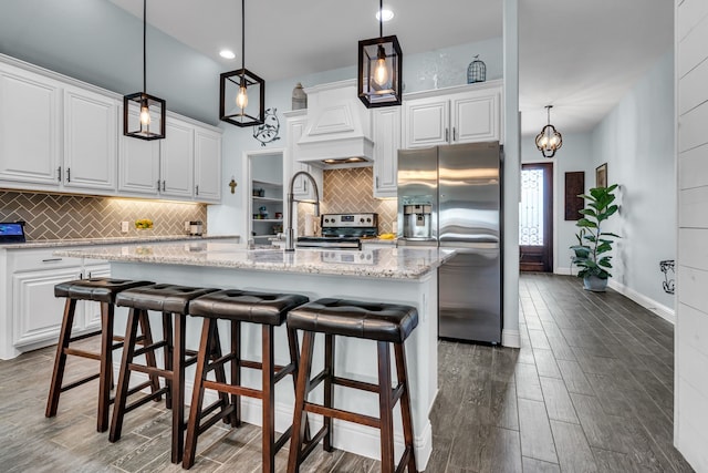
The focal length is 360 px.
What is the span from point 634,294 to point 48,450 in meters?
6.46

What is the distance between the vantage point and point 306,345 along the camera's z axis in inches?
58.6

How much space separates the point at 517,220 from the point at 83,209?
4.48 metres

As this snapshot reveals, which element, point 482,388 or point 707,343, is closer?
point 707,343

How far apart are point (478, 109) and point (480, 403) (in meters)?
2.83

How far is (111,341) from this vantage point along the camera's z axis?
1961 mm

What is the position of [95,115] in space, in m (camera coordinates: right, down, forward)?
(-2.67, -1.25, 3.73)

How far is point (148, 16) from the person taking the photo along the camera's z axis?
3.93m

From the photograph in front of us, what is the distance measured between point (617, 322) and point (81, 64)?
6.39 metres

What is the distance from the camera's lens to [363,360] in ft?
5.76

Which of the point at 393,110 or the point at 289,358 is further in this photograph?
the point at 393,110

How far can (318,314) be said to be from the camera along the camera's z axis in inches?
55.6

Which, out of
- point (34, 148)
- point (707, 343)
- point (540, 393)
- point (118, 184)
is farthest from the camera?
point (118, 184)

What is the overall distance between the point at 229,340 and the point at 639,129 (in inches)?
231

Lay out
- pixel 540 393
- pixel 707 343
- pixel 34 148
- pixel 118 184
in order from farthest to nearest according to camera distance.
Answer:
pixel 118 184 > pixel 34 148 > pixel 540 393 > pixel 707 343

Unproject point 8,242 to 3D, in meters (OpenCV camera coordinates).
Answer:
(-2.89, 0.05, 3.01)

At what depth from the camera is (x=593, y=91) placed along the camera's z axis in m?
5.48

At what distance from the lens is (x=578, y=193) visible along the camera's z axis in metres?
7.50

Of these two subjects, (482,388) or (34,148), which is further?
(34,148)

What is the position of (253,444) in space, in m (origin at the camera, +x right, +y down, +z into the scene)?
(-0.50, 1.04, 1.81)

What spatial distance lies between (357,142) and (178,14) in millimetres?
2331

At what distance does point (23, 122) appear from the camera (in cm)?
316

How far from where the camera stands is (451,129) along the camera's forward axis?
3842 millimetres
